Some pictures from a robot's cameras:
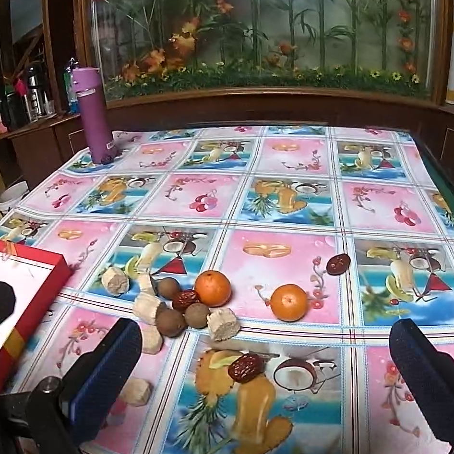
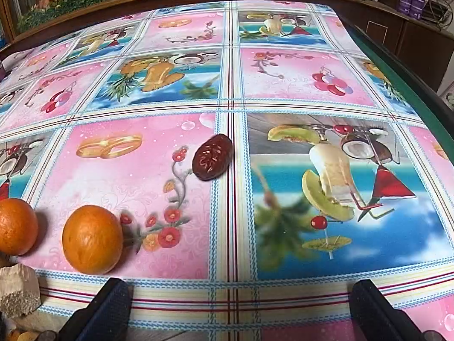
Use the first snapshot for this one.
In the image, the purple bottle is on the left.
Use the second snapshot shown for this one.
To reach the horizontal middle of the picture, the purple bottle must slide left.
